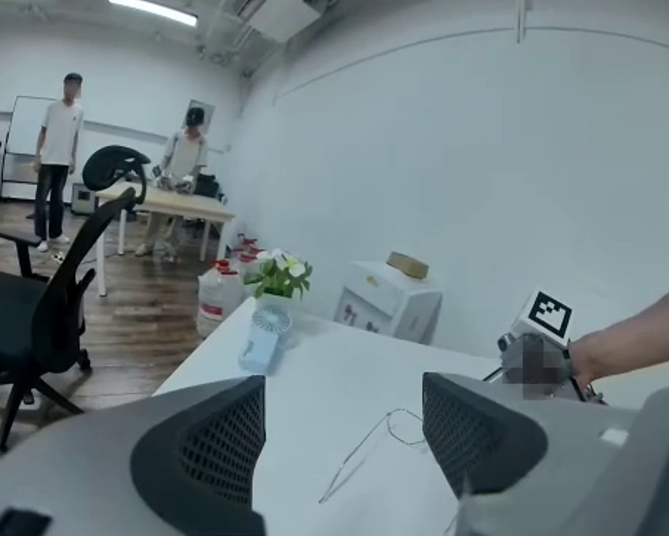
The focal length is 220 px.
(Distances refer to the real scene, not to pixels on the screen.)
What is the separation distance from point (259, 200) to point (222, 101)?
2826 millimetres

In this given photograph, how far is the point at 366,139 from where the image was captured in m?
1.228

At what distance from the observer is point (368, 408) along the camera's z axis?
305 mm

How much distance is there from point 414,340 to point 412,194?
67.6 centimetres

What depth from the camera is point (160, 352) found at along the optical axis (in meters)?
1.131

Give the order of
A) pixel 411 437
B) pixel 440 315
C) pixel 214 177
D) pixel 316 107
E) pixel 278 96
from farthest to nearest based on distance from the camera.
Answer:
pixel 214 177, pixel 278 96, pixel 316 107, pixel 440 315, pixel 411 437

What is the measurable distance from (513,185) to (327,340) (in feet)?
2.794

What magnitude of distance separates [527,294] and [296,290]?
2.569ft

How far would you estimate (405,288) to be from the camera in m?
0.709

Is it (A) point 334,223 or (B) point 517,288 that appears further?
(A) point 334,223

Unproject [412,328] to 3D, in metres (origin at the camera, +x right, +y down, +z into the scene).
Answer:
(0.300, 0.236, 0.816)

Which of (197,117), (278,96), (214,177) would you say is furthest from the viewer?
(214,177)

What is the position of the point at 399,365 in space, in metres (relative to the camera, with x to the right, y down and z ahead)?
(0.132, 0.203, 0.430)

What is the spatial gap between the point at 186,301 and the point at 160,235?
55.42 inches

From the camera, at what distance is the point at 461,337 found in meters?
0.812

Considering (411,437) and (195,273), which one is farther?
(195,273)

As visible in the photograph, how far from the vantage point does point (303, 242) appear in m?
1.692

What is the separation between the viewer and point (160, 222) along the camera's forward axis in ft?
7.522

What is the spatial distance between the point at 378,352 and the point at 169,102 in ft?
15.928

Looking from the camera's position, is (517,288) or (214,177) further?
(214,177)

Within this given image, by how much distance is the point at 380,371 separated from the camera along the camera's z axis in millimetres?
397

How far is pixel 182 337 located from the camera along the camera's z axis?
1.333 m

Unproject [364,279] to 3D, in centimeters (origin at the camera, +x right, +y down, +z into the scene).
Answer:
(10.9, 4.4, 82.2)
